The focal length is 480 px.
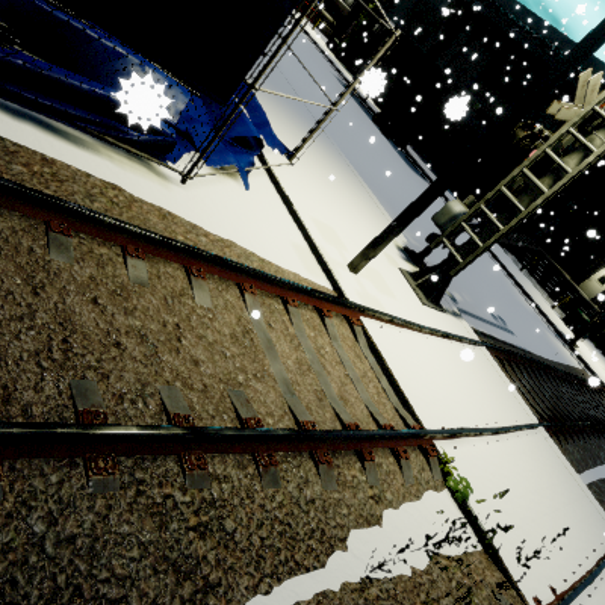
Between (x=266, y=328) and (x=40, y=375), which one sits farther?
(x=266, y=328)

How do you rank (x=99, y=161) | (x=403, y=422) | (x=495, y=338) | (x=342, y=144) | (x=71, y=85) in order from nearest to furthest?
1. (x=71, y=85)
2. (x=99, y=161)
3. (x=403, y=422)
4. (x=495, y=338)
5. (x=342, y=144)

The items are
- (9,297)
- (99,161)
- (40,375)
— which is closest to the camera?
(40,375)

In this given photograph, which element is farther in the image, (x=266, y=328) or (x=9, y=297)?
(x=266, y=328)

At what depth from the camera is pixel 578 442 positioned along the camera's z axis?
1238 cm

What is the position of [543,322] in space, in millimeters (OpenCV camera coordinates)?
(11907, 1060, 24447)

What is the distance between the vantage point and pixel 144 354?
3.72 metres

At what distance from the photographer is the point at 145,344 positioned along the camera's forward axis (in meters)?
3.81

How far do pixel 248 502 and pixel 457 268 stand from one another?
7.57 meters

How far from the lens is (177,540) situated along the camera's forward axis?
2.88m

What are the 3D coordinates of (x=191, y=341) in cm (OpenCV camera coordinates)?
(-99, 35, 425)

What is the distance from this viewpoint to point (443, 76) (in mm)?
37599

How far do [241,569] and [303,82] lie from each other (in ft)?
71.9

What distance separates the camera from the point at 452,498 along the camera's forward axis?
5.87 meters

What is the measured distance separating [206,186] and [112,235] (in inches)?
113

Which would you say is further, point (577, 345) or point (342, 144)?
point (577, 345)

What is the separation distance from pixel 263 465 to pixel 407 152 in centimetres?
3161

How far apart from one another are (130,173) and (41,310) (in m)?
2.89

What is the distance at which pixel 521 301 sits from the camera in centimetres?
2379

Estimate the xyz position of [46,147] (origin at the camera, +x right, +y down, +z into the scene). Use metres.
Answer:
(-2.59, -1.55, 4.87)

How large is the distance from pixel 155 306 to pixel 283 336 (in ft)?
5.63

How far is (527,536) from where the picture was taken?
6247mm

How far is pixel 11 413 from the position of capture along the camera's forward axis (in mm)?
2649
